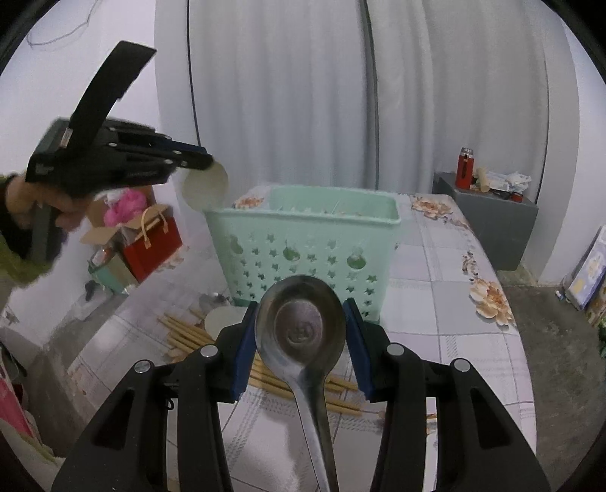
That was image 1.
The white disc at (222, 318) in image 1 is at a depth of 25.9 cm.
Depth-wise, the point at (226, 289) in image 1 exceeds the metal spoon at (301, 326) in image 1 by 22.5 cm.
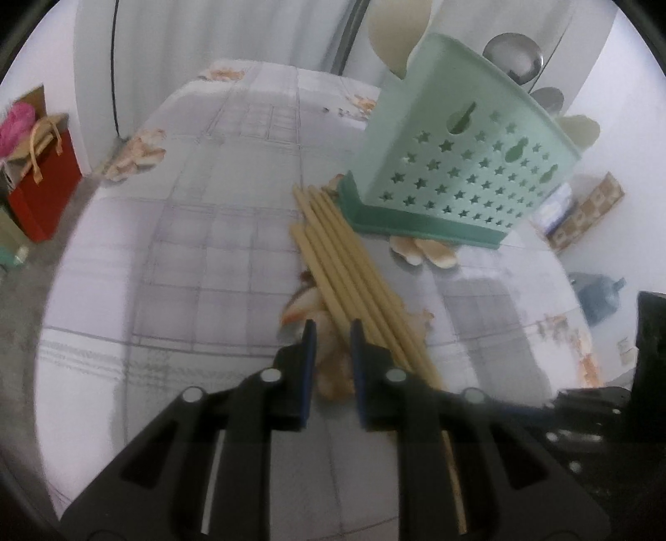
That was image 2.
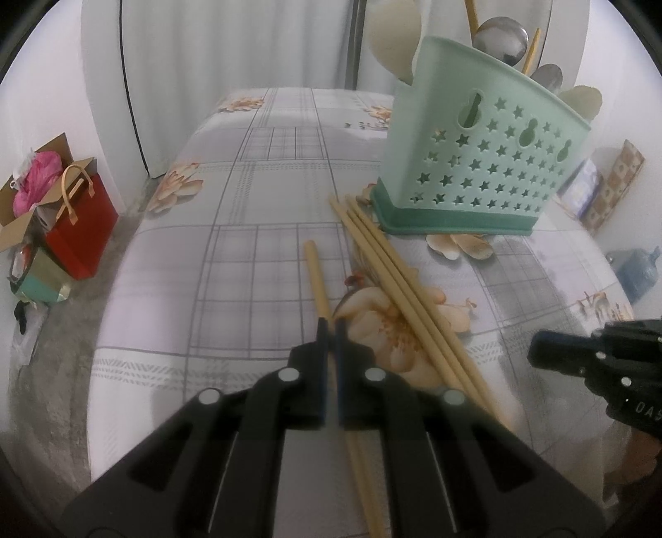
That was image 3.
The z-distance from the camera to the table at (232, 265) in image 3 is 15.7 cm.
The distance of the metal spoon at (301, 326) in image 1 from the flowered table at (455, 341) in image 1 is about 22.5 cm.
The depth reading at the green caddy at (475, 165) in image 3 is 14.8 cm.
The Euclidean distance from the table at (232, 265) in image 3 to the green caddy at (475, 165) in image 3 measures 17.9 cm.
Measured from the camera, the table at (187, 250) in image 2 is 13.4 cm away.
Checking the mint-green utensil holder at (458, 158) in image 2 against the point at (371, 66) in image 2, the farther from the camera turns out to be the point at (371, 66) in image 2.
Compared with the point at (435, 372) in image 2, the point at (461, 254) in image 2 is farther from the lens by 8.0 cm.
